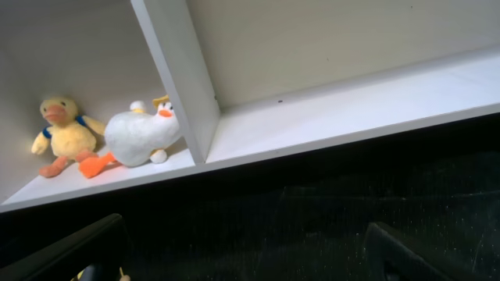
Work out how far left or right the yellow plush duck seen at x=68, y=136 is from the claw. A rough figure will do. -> 30 cm left
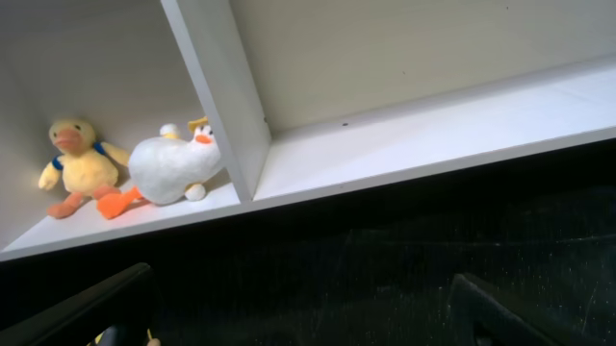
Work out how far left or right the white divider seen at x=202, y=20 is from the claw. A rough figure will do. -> 10 cm left
